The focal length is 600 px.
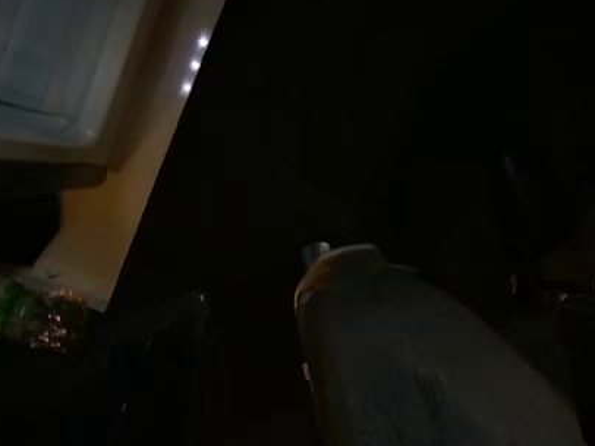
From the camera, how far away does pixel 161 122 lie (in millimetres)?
600

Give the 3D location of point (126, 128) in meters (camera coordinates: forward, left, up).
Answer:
(0.595, 0.163, 0.090)

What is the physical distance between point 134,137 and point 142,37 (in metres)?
0.097

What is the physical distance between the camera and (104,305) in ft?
1.998

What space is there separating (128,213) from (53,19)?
22.2cm

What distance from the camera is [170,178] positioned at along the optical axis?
60.9 cm

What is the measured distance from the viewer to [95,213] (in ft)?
1.973

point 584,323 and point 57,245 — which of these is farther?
point 57,245

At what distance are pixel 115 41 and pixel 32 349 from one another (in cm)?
30.2

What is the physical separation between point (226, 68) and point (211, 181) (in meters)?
0.112

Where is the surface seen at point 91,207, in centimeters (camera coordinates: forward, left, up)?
(60.0, 19.9, 1.4)

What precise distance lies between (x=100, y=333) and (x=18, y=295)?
87mm

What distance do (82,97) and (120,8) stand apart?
0.080 m

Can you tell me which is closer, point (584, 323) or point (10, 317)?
point (584, 323)

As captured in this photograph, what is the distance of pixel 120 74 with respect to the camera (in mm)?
535

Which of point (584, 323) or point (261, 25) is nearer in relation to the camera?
point (584, 323)

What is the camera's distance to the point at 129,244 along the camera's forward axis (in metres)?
0.610

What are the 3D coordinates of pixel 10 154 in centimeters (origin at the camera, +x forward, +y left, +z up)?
(36.1, 16.4, 3.9)

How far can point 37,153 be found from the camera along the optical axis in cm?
40.9

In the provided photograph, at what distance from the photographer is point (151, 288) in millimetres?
615

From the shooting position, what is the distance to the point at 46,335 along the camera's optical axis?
0.575 m
